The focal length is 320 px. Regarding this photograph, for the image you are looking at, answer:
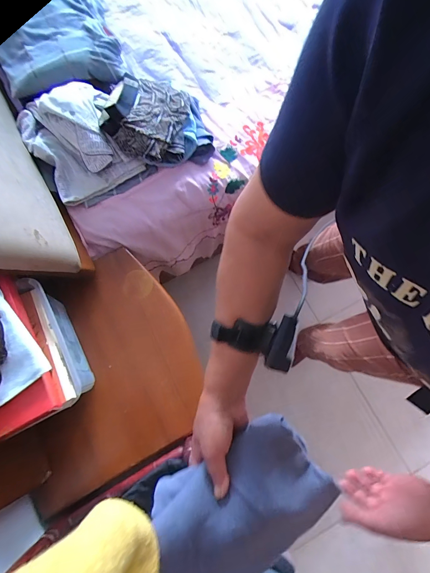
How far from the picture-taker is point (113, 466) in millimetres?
653

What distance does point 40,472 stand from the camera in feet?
2.084

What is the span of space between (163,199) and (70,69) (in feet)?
1.347

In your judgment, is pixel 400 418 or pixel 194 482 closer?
pixel 194 482

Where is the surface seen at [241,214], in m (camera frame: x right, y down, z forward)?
(0.028, -0.078, 0.345)

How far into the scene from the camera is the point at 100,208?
74.3cm

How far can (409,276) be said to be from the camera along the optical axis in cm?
21.4

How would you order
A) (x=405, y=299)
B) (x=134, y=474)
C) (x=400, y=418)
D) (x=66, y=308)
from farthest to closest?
(x=400, y=418) > (x=66, y=308) > (x=134, y=474) > (x=405, y=299)

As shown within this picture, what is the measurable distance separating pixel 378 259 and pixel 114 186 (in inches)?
26.27

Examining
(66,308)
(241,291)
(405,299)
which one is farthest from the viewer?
(66,308)

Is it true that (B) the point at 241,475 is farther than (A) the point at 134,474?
No

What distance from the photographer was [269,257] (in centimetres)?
34.7

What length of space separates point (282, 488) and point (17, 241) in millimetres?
558

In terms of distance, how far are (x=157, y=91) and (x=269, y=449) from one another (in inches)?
32.23

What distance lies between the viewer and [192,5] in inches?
42.08

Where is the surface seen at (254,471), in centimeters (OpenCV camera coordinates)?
(4.9, 23.0, 39.5)

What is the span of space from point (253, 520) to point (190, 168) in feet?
2.258

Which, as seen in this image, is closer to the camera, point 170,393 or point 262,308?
point 262,308

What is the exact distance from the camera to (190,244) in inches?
35.53

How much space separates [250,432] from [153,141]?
629 millimetres

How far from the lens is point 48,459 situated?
0.649m

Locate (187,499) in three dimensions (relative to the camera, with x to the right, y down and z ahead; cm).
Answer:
(-3.3, 25.6, 38.4)

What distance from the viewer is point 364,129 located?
178mm
